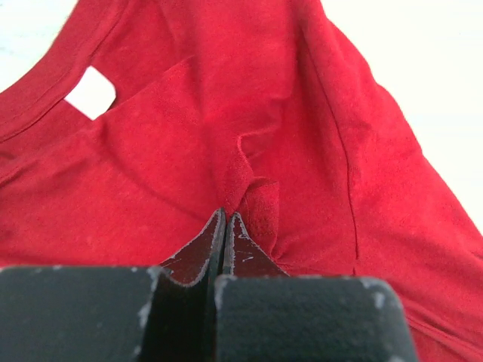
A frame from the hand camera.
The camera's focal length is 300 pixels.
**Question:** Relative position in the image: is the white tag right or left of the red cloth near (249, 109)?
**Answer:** Left.

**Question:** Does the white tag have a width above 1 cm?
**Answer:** Yes.

